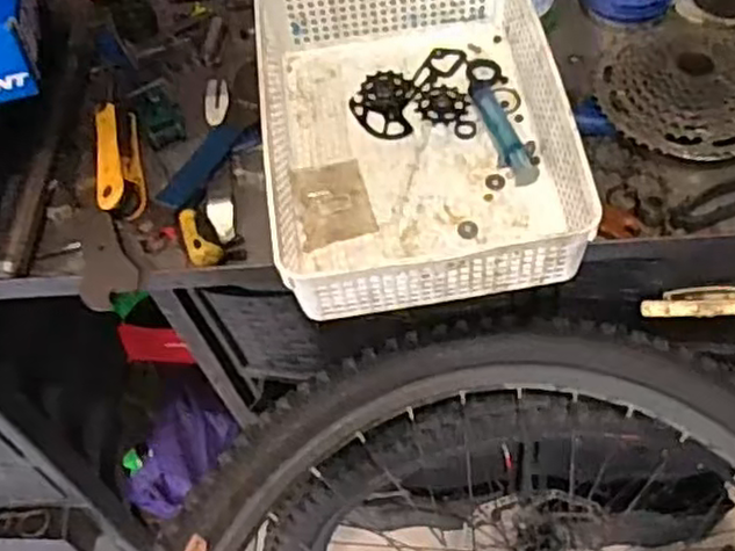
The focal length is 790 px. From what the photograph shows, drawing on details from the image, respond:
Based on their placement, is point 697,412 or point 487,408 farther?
point 487,408

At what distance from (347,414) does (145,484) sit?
2.015ft

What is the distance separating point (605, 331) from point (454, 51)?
1.031 ft

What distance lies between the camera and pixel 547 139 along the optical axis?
694 mm

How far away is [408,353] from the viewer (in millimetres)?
785

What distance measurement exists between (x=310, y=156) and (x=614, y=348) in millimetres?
343

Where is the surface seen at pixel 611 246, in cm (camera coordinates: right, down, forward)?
(21.4, -2.6, 67.7)

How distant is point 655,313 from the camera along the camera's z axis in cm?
74.7

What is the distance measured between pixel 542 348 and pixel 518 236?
0.16m

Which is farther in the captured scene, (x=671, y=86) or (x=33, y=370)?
(x=33, y=370)

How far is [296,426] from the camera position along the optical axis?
77.1 cm

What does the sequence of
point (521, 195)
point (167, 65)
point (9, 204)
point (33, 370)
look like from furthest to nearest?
point (33, 370)
point (167, 65)
point (9, 204)
point (521, 195)

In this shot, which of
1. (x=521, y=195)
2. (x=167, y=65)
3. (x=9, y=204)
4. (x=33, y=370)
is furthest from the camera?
(x=33, y=370)

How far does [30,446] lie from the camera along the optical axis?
108.3 cm

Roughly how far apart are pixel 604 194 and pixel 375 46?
0.27 metres

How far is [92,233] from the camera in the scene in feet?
2.35

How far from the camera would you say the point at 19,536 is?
1324 millimetres

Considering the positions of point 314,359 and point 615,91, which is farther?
point 314,359

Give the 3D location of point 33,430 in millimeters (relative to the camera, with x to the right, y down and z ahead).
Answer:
(-430, 202, 1078)

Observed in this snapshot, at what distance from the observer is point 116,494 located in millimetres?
1319

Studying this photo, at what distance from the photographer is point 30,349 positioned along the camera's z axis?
1019 mm

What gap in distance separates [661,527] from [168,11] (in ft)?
3.51

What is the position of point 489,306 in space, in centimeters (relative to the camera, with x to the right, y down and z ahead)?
(12.3, 3.1, 78.1)
